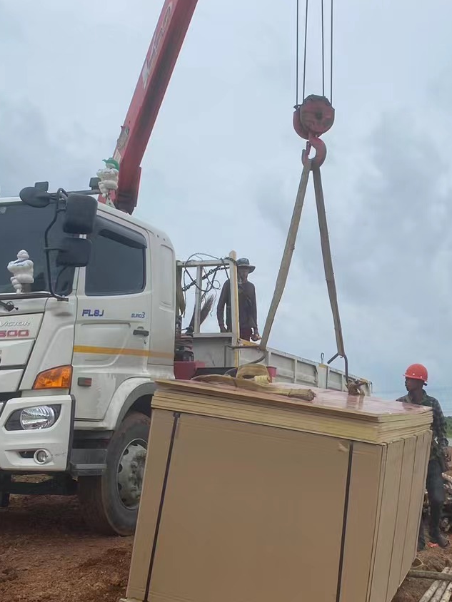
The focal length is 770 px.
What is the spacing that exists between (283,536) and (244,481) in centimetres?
32

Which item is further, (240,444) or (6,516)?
(6,516)

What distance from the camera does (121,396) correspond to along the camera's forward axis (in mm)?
5631

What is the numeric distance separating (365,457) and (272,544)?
0.61 metres

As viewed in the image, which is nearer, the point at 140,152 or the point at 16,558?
the point at 16,558

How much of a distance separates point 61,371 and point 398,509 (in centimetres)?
236

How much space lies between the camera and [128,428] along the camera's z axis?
18.8 feet

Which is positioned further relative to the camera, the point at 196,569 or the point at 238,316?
the point at 238,316

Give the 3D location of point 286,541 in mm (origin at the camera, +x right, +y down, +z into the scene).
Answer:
(288, 1138, 3636)

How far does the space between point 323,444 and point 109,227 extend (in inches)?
118

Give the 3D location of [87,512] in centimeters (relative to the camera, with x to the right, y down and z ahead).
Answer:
(-98, 151, 559)

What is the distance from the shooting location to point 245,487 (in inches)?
148

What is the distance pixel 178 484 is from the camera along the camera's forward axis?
3.92 m

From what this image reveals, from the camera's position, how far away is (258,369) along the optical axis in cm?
497

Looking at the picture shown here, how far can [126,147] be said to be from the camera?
836cm

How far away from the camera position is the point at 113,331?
5.80 meters

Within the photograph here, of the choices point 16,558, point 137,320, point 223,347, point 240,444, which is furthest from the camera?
point 223,347

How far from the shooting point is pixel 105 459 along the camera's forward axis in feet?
17.8

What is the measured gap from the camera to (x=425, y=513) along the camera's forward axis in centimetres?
844

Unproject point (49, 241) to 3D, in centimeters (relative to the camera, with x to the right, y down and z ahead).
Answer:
(-122, -41, 547)

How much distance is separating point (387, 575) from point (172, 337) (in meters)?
3.11

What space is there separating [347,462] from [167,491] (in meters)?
0.96

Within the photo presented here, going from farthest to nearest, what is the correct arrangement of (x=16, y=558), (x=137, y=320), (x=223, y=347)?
(x=223, y=347)
(x=137, y=320)
(x=16, y=558)
